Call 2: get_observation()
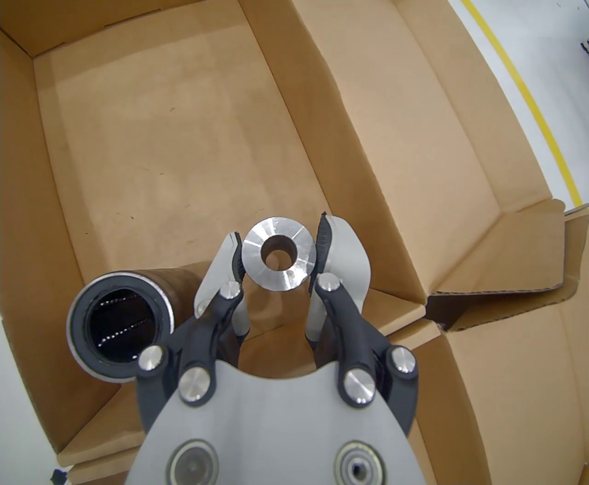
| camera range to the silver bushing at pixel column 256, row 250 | 11 cm |
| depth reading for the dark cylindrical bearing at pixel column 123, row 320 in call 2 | 11 cm |
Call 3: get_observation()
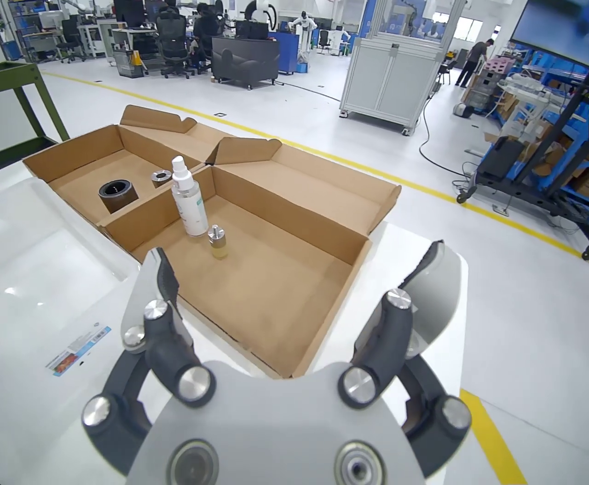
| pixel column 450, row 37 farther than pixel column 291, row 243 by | 161 cm |
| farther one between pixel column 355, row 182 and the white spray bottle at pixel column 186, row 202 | pixel column 355, row 182 |
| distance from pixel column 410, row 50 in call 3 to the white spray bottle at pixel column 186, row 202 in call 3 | 310 cm |
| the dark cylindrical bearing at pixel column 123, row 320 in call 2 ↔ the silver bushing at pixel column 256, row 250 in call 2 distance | 8 cm |
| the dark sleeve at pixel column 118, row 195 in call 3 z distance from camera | 35 cm |
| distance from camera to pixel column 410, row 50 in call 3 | 221 cm |
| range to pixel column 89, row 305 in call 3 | 30 cm |
